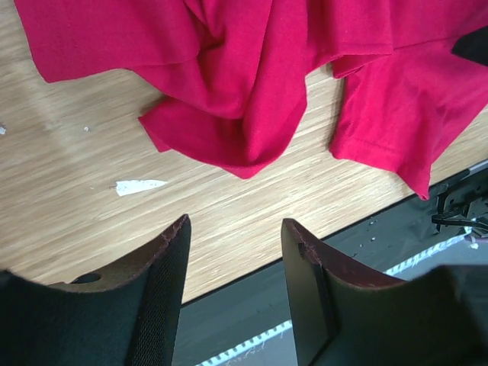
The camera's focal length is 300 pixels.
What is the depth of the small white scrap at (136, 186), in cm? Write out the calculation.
True span ~ 3.6 cm
Endpoints: (115, 189), (165, 184)
Span in pixels = sqrt((165 - 115)**2 + (189 - 184)**2) = 50 px
Depth = focal length * true span / span in pixels = 300 * 3.6 / 50 = 21.6 cm
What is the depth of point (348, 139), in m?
0.259
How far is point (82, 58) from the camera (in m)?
0.156
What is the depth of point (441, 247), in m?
0.412
